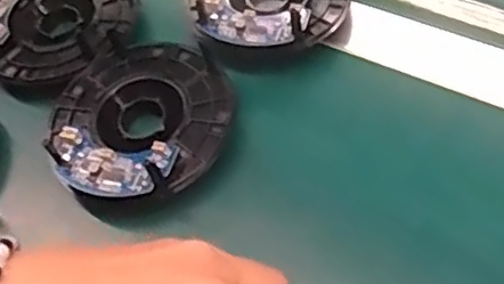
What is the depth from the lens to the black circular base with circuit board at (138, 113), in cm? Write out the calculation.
Edge pixels: (50, 119), (233, 119)
Physical size parallel to the image plane ≈ 10.1 cm
Size in pixels = 233 − 50 = 183 px
Focal length ≈ 660 px
Depth = focal length × physical size ÷ size in pixels = 660 × 10.1 ÷ 183 = 36.4 cm
